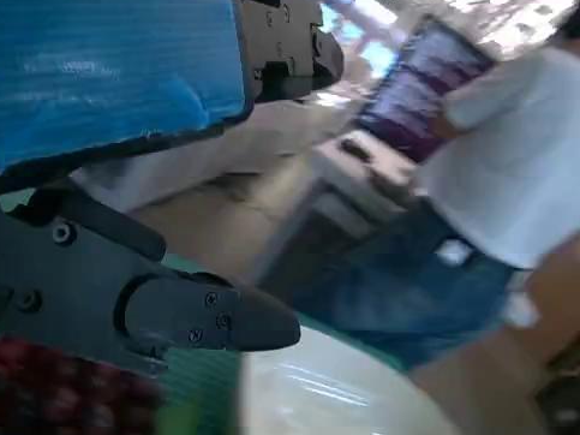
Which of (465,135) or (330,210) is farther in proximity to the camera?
(330,210)

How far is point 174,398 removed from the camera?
1.097 feet

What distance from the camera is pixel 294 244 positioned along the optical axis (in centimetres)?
146.7

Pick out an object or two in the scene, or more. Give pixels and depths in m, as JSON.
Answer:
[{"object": "grapes", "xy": [4, 397], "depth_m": 0.225}]

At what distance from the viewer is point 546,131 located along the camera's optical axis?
92.3cm

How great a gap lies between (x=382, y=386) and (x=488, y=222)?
0.610 m

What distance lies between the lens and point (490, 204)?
3.123 ft

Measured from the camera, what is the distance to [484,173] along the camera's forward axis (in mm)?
957

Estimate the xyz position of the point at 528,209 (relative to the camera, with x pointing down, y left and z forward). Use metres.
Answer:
(-0.015, -0.464, 0.951)

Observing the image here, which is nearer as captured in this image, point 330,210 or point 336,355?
point 336,355

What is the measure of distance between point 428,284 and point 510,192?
0.239 m

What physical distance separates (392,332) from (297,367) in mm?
665

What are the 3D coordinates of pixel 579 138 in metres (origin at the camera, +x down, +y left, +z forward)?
(-0.149, -0.545, 0.927)

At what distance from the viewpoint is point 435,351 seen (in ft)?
3.462

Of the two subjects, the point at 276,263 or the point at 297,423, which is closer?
the point at 297,423

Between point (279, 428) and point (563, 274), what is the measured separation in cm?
382.9

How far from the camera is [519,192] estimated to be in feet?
3.093

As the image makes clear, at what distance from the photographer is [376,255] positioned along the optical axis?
1046mm
